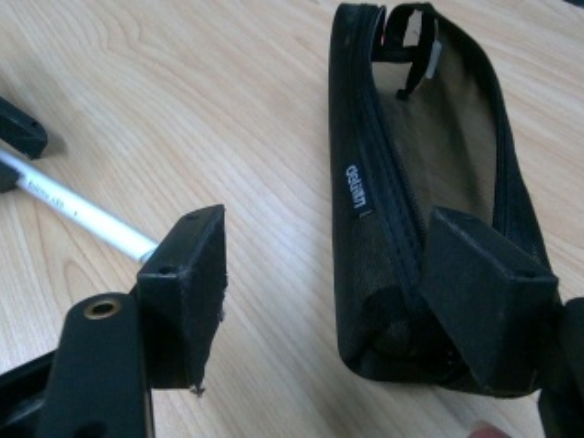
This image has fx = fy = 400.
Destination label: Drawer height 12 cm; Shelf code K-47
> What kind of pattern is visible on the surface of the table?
The table surface has a light wood-grain pattern.
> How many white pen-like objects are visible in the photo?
One.
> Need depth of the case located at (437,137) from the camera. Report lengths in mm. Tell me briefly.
Depth: 247 mm.
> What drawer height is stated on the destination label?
12 cm.
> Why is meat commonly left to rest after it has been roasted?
Resting allows the meat to retain more of its juices when it is sliced.
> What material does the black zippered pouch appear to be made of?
The pouch appears to be made of fabric.
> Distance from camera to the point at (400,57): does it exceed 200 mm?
Yes.
